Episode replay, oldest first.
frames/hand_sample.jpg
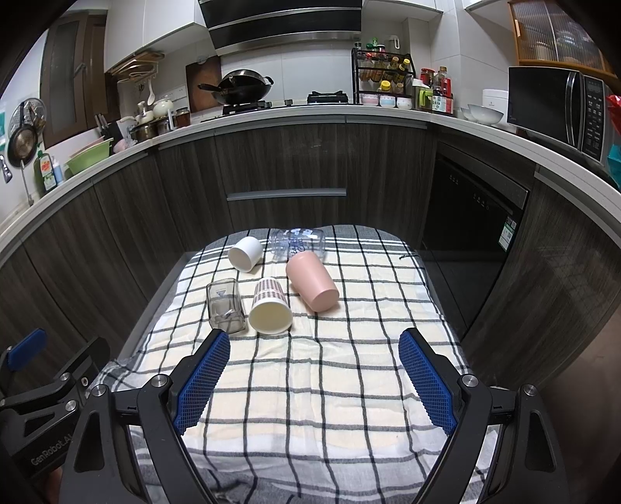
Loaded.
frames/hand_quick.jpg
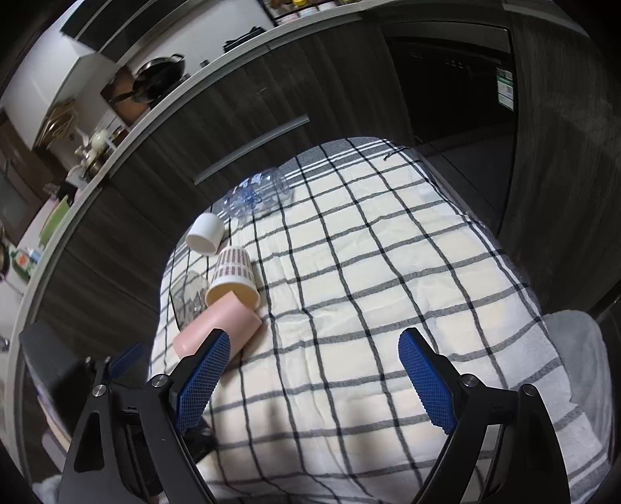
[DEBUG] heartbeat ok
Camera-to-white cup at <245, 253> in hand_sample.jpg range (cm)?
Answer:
51.1 cm
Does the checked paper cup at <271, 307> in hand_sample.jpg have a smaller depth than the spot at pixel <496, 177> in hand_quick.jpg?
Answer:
Yes
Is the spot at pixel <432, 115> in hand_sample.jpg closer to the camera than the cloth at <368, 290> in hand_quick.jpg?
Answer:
No
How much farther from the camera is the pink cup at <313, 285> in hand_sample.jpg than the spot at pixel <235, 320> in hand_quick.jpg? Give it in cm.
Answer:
16.0 cm
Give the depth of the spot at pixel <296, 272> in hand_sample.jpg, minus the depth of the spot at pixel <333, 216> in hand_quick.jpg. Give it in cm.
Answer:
9.3 cm
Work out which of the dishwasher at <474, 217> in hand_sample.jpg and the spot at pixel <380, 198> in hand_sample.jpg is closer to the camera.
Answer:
The dishwasher at <474, 217> in hand_sample.jpg
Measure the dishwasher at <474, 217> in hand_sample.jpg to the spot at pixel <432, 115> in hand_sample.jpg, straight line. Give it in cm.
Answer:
49.1 cm
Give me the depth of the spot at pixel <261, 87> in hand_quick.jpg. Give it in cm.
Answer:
69.3 cm
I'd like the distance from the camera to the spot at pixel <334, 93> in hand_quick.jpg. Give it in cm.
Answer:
75.1 cm
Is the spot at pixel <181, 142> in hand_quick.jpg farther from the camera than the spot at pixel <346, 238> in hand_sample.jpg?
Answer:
Yes
